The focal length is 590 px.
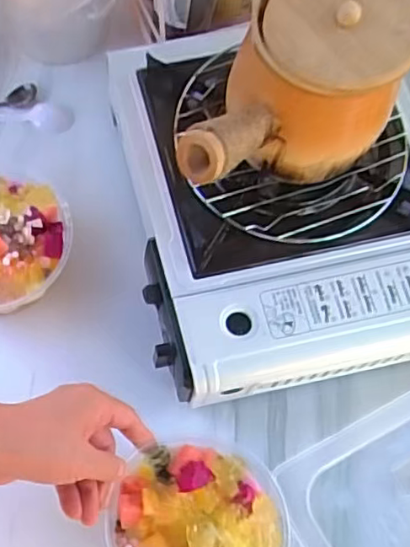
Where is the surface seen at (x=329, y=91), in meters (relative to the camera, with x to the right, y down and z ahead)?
(0.078, -0.113, 0.418)

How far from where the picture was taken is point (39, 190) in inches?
21.18

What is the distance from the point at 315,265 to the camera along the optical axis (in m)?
0.51

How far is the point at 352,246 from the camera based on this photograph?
51.9cm

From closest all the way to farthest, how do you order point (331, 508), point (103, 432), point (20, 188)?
1. point (103, 432)
2. point (331, 508)
3. point (20, 188)

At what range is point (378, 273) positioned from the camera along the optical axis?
0.51 m

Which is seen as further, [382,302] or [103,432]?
[382,302]

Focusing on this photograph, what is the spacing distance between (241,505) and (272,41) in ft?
1.10

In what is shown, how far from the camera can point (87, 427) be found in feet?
1.29

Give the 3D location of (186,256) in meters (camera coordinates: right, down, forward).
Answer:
(-0.017, -0.011, 0.500)

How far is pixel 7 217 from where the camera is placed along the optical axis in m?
0.52

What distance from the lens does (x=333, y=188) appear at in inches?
20.54

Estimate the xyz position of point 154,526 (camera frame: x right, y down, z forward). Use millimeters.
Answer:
(-38, 197, 429)

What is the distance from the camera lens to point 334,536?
1.541ft

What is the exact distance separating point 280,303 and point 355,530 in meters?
0.20

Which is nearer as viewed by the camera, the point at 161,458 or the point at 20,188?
the point at 161,458

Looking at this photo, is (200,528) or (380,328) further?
(380,328)

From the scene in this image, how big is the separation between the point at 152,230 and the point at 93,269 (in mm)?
139

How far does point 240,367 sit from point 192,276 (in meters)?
0.09

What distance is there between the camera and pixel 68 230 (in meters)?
0.53

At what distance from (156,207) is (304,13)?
0.17 meters

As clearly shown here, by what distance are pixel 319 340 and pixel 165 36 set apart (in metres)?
0.35

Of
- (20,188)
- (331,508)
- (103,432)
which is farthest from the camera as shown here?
(20,188)
